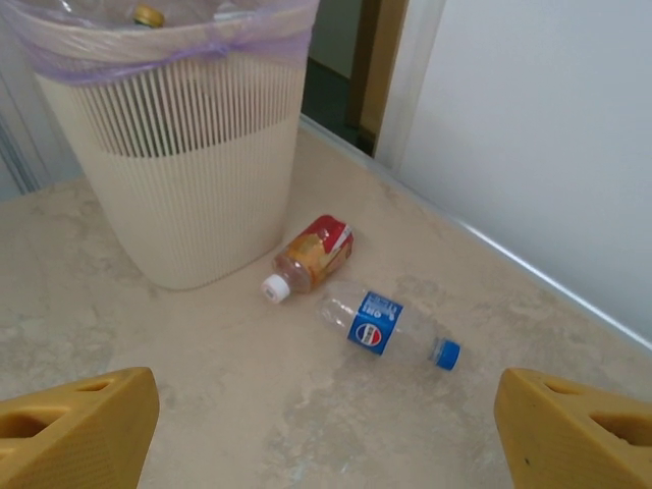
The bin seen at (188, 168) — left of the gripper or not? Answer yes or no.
yes
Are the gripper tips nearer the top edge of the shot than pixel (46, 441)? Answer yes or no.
yes
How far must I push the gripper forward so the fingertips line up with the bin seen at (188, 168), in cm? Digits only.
26.5
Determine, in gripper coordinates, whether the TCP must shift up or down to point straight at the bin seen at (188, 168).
down
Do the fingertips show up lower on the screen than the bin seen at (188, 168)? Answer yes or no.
yes
